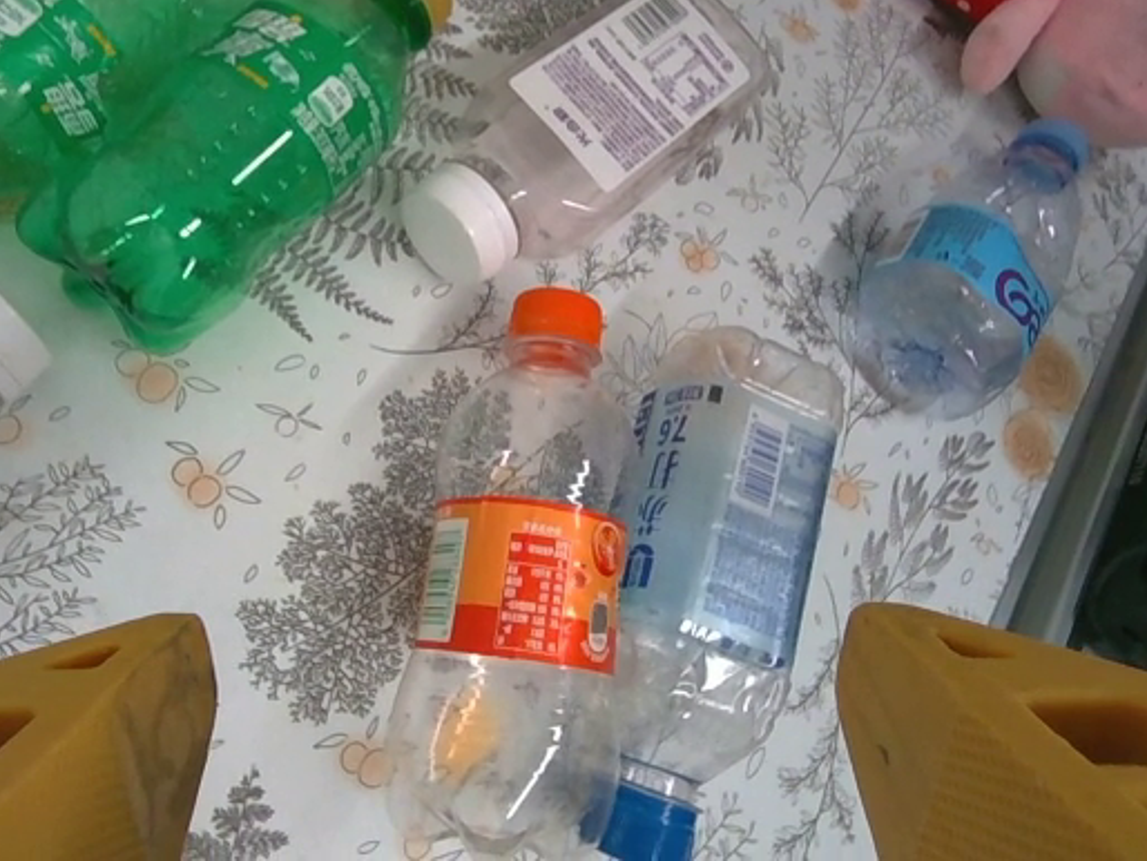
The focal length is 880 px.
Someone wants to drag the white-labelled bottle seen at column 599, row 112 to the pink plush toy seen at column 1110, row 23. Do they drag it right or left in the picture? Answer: right
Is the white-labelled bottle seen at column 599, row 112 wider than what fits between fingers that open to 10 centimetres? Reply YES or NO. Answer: NO
